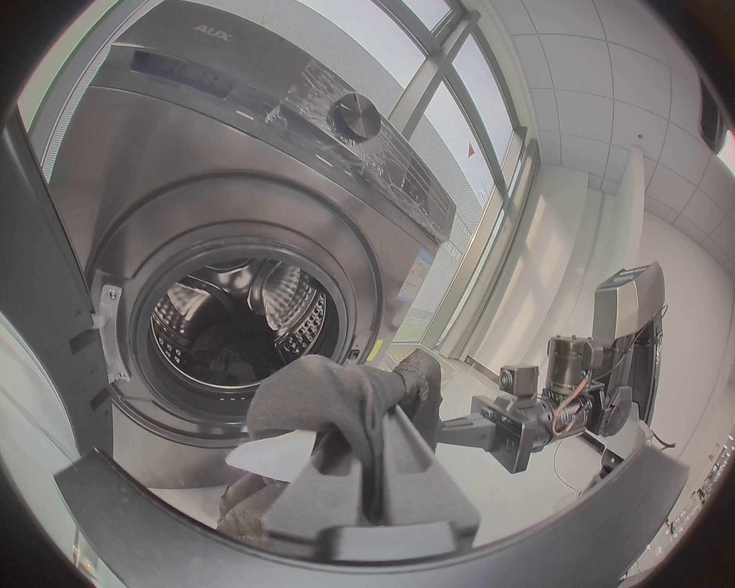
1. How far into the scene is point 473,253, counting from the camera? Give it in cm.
189.7
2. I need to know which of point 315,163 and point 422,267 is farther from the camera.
point 422,267
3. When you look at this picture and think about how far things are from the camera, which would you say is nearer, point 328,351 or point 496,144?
point 328,351
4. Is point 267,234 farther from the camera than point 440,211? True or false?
false
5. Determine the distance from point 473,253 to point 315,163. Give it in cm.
208.1
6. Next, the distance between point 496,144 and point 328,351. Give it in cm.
232.6
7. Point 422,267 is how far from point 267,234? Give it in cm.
28.8
